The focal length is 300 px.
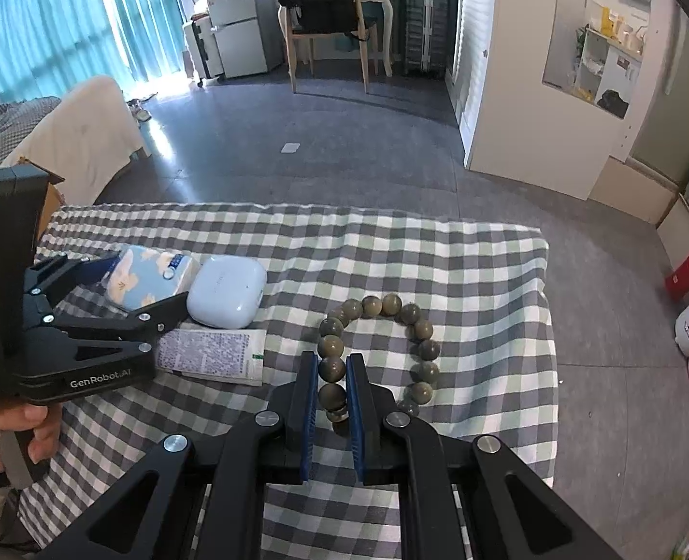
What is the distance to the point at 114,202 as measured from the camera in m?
1.143

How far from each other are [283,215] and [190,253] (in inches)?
3.12

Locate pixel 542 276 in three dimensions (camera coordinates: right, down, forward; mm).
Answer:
(122, -2, 153)

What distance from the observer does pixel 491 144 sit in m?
0.936

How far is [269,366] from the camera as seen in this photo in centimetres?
15.9

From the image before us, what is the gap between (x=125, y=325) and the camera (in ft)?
0.426

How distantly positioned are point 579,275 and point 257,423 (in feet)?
3.527

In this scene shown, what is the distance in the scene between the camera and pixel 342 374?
0.122 metres

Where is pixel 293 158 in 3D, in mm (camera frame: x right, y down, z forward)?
(-205, -500, 1140)

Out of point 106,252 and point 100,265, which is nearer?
point 100,265

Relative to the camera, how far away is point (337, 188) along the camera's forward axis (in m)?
1.011

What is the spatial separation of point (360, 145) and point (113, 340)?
121.6cm

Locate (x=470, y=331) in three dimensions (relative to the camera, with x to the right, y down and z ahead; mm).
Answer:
(73, 29, 159)

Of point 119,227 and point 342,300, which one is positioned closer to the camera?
point 342,300

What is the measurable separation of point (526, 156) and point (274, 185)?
98.0 cm

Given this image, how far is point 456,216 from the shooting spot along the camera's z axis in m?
0.922

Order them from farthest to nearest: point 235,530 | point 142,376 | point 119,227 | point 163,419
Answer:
point 119,227, point 163,419, point 142,376, point 235,530

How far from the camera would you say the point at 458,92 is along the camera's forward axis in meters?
1.279

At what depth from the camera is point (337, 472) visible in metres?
0.125

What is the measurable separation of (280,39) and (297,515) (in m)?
2.763

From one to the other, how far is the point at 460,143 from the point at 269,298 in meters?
1.302

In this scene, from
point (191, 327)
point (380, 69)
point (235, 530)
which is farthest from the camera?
point (380, 69)

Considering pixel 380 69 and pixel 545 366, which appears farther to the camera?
pixel 380 69
